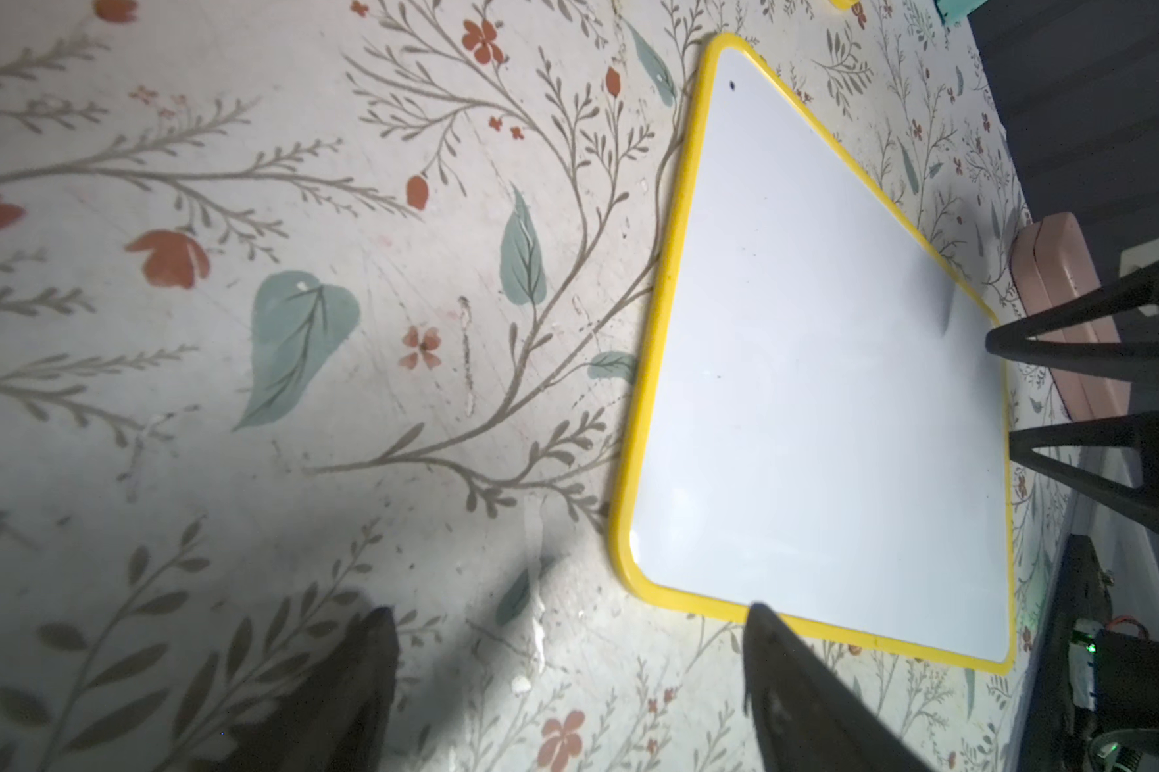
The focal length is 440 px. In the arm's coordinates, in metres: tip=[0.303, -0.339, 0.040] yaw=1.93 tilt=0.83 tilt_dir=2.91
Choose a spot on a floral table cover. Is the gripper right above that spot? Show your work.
Floral table cover: pixel (301, 211)
Where the gripper would land: (522, 601)
Gap right in the image ~ -0.057 m
Gap up in the image ~ 0.084 m
Image right, in the arm's axes = (cos(yaw), sin(yaw)) = (cos(1.93), sin(1.93)) = (-0.352, 0.936)
Image up, in the arm's axes = (-sin(yaw), cos(yaw)) = (-0.936, -0.352)
Move = gap right * image right + gap up * image up = -0.057 * (-0.352, 0.936) + 0.084 * (-0.936, -0.352) = (-0.059, -0.083) m
Target = tip + move = (0.303, -0.339) + (-0.059, -0.083) = (0.244, -0.422) m
Length of the move = sqrt((-0.059)**2 + (-0.083)**2) = 0.102 m
Lined up (within 0.02 m)? 0.102 >= 0.02, so no
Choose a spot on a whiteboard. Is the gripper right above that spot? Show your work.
Whiteboard: pixel (810, 490)
Where the gripper would land: (522, 601)
Gap right in the image ~ 0.127 m
Gap up in the image ~ 0.022 m
Image right, in the arm's axes = (cos(yaw), sin(yaw)) = (cos(1.93), sin(1.93)) = (-0.352, 0.936)
Image up, in the arm's axes = (-sin(yaw), cos(yaw)) = (-0.936, -0.352)
Move = gap right * image right + gap up * image up = 0.127 * (-0.352, 0.936) + 0.022 * (-0.936, -0.352) = (-0.065, 0.111) m
Target = tip + move = (0.303, -0.339) + (-0.065, 0.111) = (0.238, -0.228) m
Length of the move = sqrt((-0.065)**2 + 0.111**2) = 0.129 m
Lined up (within 0.02 m)? 0.129 >= 0.02, so no
